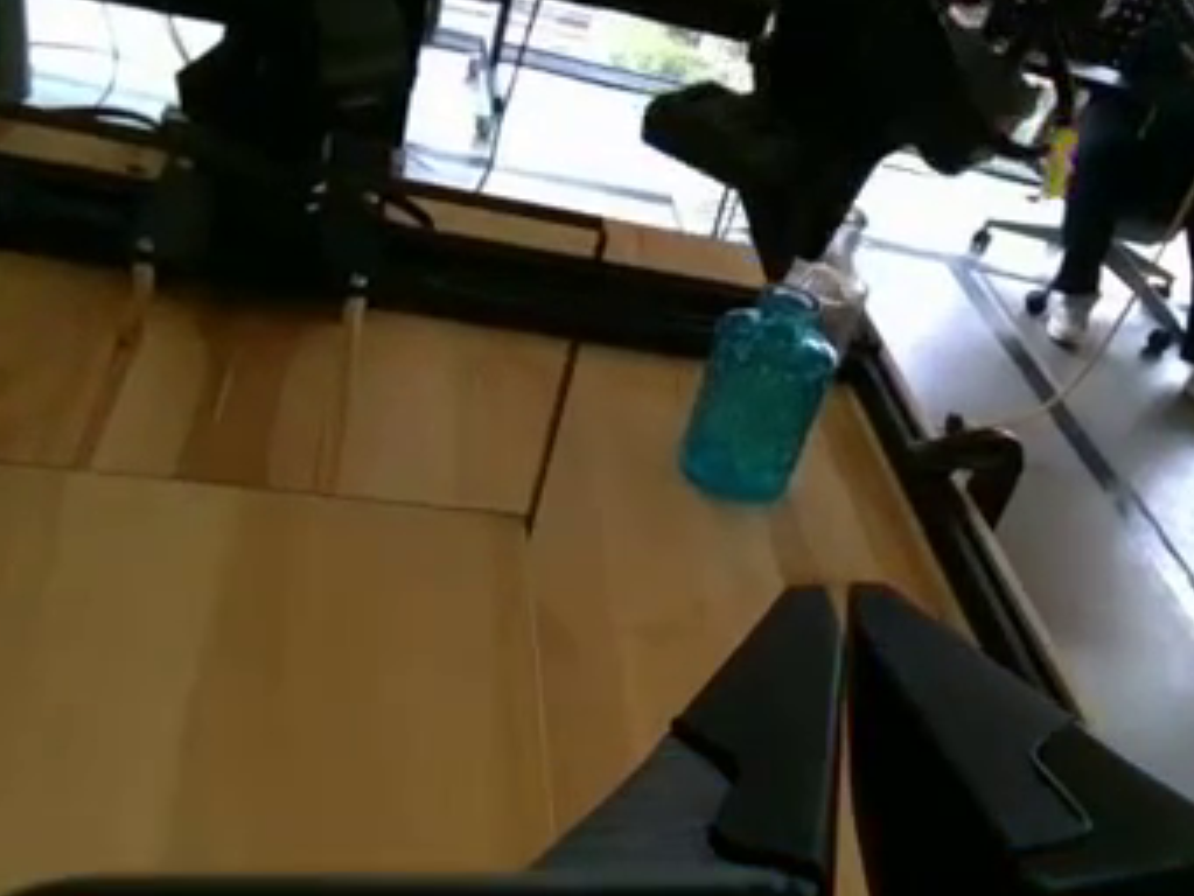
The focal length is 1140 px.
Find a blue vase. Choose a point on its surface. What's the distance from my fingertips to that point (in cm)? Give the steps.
Where the fingertips would meet: at (844, 633), depth ~ 10.9 cm
Blue vase: at (772, 365), depth ~ 57.6 cm
Forward = object depth - fingertip depth = 57.6 - 10.9 = 46.7 cm
Right of the fingertips ~ 0.9 cm
Down from the fingertips ~ -5.6 cm
Straight-line distance = sqrt(forward**2 + right**2 + down**2) = sqrt(46.7**2 + 0.9**2 + (-5.6)**2) = 47.0 cm
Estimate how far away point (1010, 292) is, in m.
3.498
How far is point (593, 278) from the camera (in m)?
0.731
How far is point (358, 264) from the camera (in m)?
0.636
